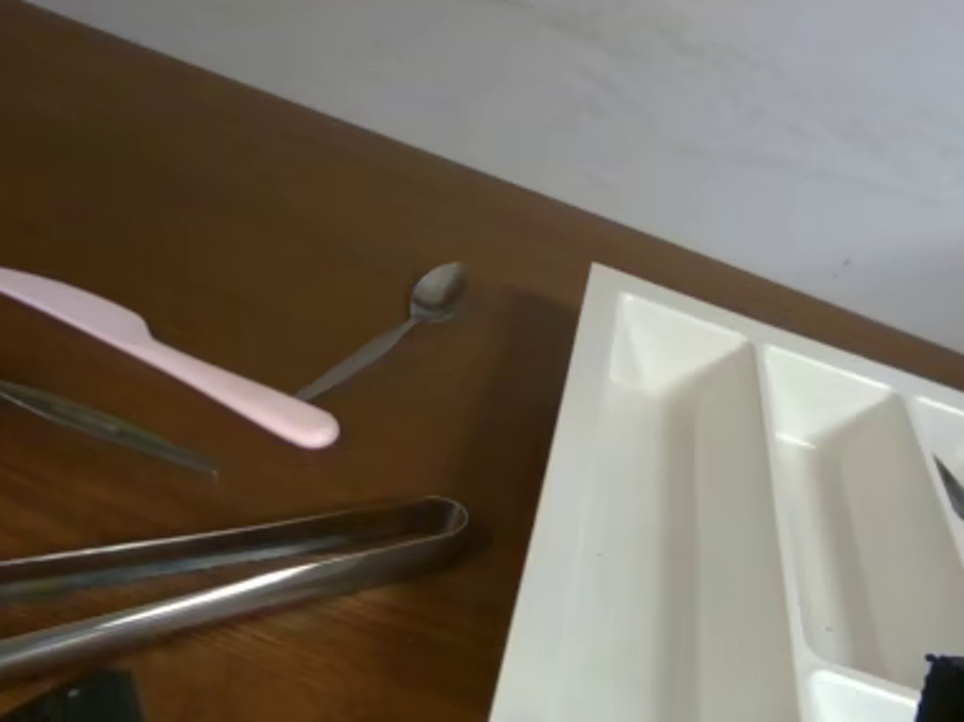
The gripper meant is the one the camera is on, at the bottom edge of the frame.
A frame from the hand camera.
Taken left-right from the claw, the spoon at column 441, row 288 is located 0.054 meters to the left.
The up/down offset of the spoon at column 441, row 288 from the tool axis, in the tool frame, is 0.066 meters down.
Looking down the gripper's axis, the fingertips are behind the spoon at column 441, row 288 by 0.376 meters.
